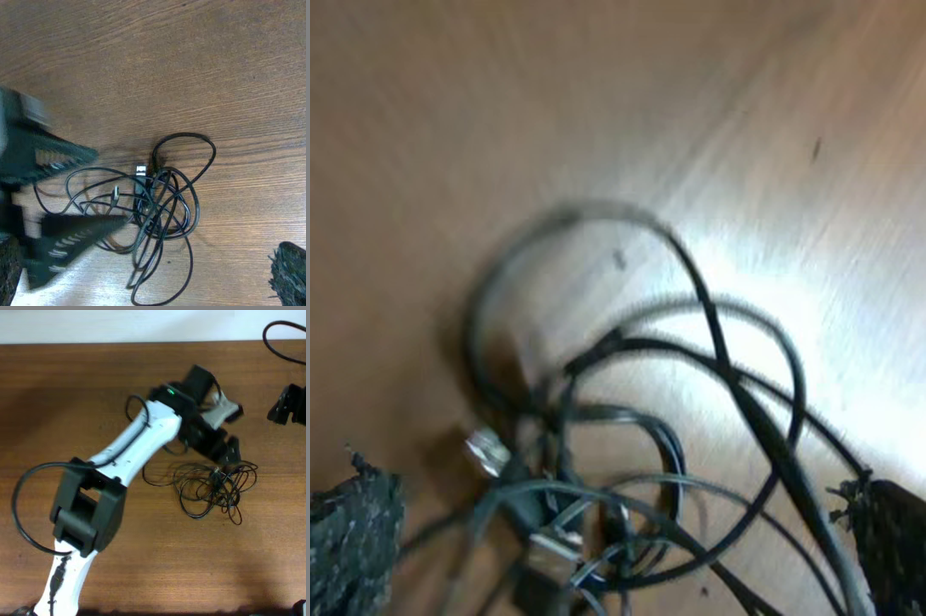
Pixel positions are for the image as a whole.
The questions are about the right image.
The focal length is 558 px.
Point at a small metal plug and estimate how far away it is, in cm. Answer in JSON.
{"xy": [488, 448], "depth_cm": 18.6}
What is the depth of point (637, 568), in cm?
21.9
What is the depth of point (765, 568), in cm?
26.3
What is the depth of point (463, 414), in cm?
18.1
